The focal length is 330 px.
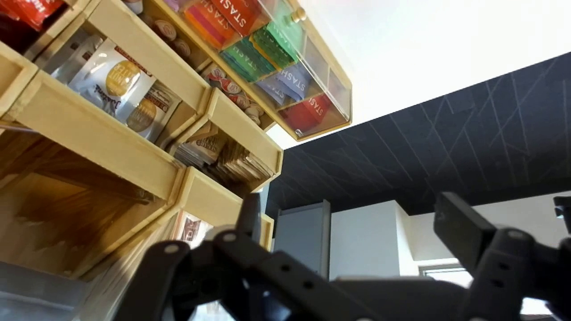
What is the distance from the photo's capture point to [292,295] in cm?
8.1

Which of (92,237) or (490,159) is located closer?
(92,237)

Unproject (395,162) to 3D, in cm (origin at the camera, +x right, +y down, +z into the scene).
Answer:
(79.6, -0.4, 240.4)

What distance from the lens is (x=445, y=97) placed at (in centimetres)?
182.8

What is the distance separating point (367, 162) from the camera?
2442 millimetres

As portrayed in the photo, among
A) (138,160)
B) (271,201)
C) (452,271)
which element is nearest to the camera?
(138,160)

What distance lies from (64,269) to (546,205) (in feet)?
9.624

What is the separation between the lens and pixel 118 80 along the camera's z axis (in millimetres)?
395

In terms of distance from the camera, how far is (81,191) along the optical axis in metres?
0.372

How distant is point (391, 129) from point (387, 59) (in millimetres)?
1633

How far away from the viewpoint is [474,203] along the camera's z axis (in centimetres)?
265.7

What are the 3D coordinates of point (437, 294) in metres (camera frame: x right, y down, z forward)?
(0.041, 0.036, 0.090)

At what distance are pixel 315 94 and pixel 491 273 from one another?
1.501ft

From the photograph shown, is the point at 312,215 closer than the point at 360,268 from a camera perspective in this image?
No

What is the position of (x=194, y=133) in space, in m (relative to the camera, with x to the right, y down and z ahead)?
(-0.130, -0.041, 0.459)

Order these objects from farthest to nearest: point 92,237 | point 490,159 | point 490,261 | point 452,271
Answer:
point 452,271, point 490,159, point 92,237, point 490,261

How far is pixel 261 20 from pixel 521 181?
2704mm

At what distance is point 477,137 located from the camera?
207.9cm

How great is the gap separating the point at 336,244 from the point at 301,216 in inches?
18.00

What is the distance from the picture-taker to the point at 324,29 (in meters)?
0.512

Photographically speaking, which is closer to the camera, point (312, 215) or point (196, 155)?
point (196, 155)

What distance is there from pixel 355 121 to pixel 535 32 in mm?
320

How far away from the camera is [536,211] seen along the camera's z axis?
94.64 inches
